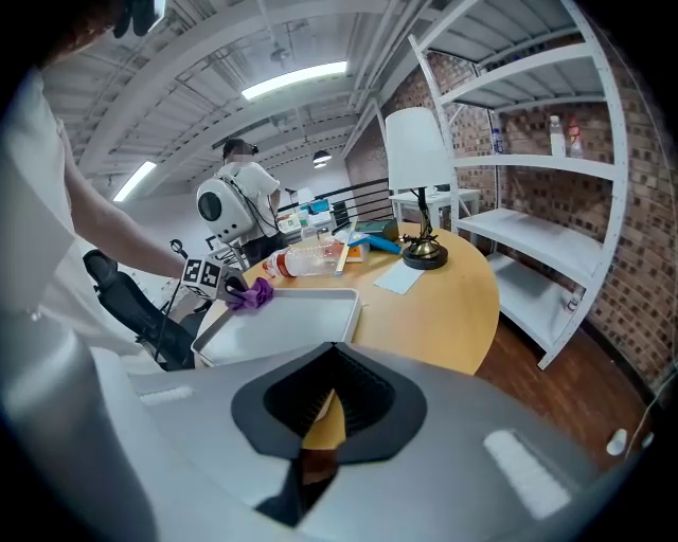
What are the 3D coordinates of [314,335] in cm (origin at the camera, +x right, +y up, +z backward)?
(-4.3, -13.5, -29.8)

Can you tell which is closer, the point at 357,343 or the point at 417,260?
the point at 357,343

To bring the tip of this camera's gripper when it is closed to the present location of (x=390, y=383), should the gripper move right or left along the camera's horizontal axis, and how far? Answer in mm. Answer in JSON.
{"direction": "right", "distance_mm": 31}

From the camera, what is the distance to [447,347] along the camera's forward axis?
203mm

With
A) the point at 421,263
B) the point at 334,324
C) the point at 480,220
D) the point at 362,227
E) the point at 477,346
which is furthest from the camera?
the point at 480,220

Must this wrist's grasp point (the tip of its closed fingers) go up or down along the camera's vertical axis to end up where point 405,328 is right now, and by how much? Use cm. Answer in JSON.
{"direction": "down", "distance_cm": 5.9}

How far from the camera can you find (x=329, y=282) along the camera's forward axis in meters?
0.47

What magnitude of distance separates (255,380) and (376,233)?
0.53m

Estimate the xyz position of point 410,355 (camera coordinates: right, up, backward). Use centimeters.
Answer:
(11.5, -13.8, -21.5)

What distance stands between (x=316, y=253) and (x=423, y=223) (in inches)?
12.60

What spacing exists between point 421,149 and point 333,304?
0.41m

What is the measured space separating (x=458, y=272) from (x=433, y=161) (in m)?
0.27

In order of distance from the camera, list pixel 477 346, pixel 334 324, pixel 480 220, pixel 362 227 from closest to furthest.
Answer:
pixel 477 346 → pixel 334 324 → pixel 362 227 → pixel 480 220

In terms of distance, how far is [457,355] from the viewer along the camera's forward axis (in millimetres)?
186

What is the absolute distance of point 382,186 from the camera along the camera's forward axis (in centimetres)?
306.4

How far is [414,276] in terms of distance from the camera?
37.8cm

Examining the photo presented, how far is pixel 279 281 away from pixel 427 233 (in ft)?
1.71

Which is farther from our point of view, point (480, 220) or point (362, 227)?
point (480, 220)

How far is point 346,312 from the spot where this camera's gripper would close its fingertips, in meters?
0.23

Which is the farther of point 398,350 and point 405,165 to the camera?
point 405,165

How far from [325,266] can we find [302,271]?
0.09m

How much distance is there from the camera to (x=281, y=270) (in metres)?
0.54

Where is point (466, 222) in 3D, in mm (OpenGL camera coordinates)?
(857, 287, -856)

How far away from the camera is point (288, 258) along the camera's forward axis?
516 mm

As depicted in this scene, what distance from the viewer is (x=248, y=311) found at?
16.86 inches

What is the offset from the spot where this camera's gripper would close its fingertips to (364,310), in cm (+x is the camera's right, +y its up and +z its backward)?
(6.9, -4.2, -22.6)

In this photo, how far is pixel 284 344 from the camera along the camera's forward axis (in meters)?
0.29
